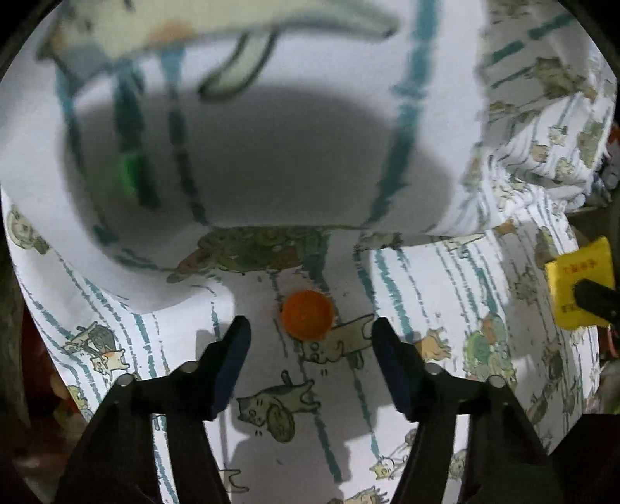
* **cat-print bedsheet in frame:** yes
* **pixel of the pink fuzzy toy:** not visible
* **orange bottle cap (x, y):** (307,315)
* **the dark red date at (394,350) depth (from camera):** no dark red date visible
